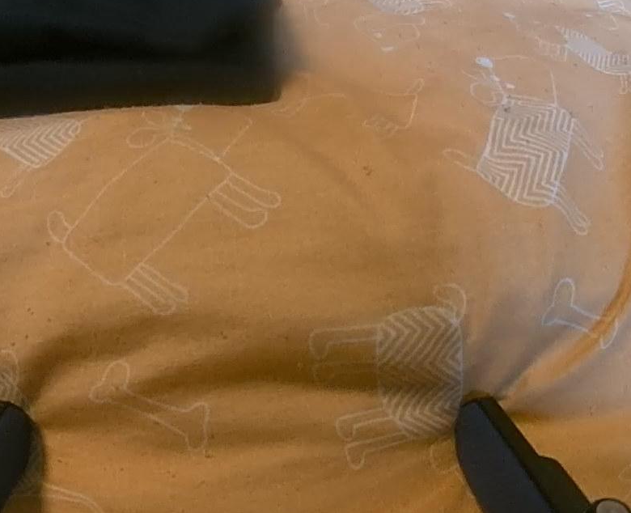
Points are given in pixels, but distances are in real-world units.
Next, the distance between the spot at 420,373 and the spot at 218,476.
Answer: 5.1 centimeters
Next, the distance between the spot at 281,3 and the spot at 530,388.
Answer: 17.5 centimeters
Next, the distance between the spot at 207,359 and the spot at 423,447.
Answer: 5.4 centimeters
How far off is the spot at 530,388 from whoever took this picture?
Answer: 11.6 centimeters
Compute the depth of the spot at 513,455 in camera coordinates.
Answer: 9.0 centimeters
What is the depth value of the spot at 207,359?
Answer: 10.6 centimeters
